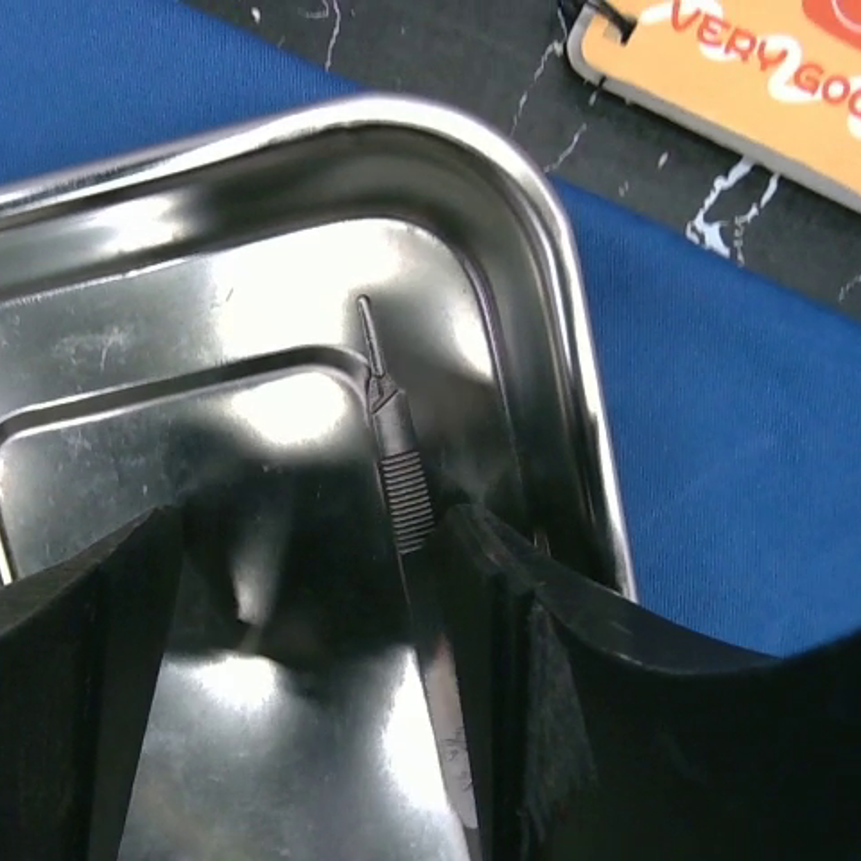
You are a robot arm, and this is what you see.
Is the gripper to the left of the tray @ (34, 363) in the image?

no

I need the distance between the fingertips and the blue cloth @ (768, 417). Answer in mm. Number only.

96

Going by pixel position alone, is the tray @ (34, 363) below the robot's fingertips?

no

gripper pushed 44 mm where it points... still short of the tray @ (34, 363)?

no

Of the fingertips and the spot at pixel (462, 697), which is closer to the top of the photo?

the fingertips

